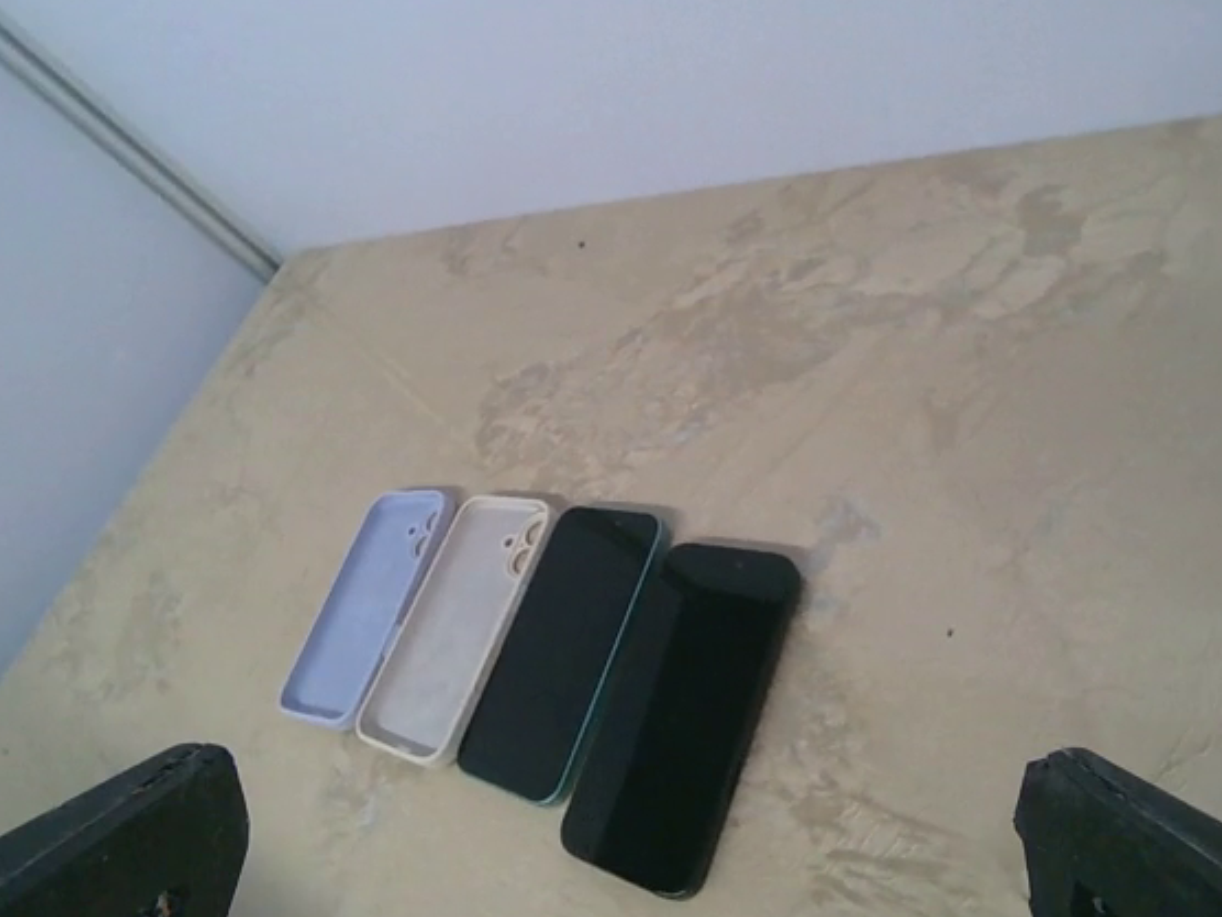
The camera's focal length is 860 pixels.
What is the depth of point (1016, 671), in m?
0.306
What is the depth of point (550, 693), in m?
0.406
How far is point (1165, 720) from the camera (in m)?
0.274
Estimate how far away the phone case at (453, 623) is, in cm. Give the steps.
Physical span ≈ 15.2 cm
Edge pixels: (398, 755), (506, 497)
Span in pixels = √((506 − 398)² + (755 − 497)²) = 280 px
Depth = focal length × physical span ÷ span in pixels = 860 × 15.2 ÷ 280 = 46.7 cm
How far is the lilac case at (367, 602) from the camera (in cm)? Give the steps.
Physical span ≈ 15.3 cm
Edge pixels: (310, 722), (421, 490)
Span in pixels = √((421 − 310)² + (722 − 490)²) = 257 px
Depth = focal length × physical span ÷ span in pixels = 860 × 15.3 ÷ 257 = 51.2 cm
